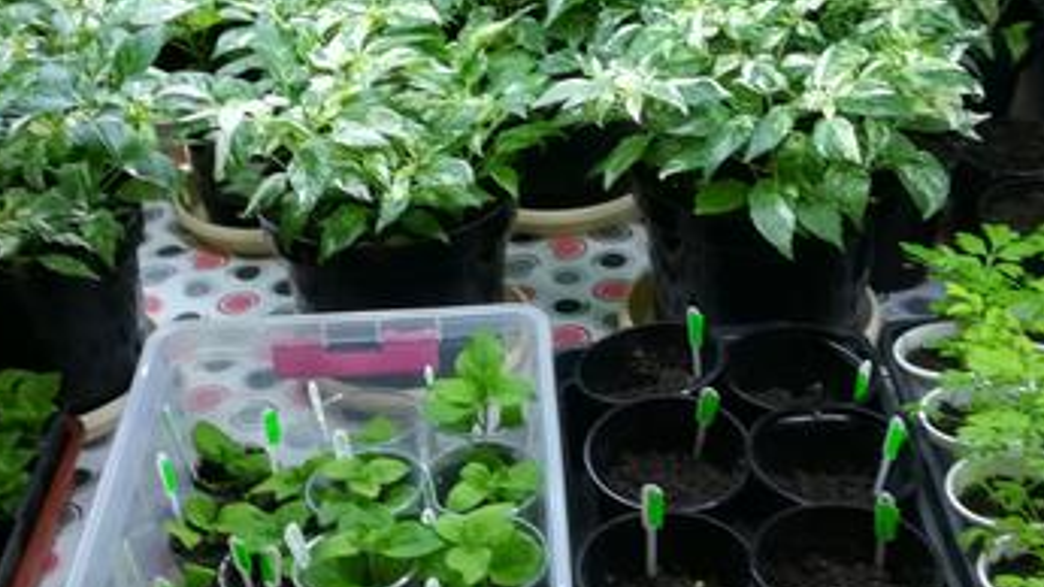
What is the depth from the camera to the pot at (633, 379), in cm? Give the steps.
Edge pixels: (568, 381), (720, 351)
Physical size across the view ≈ 10.9 cm
Size in pixels = √((720 - 568)² + (381 - 351)²) = 155 px
Focal length ≈ 1360 px
Distance = focal length × physical size / size in pixels = 1360 × 10.9 / 155 = 95.6 cm
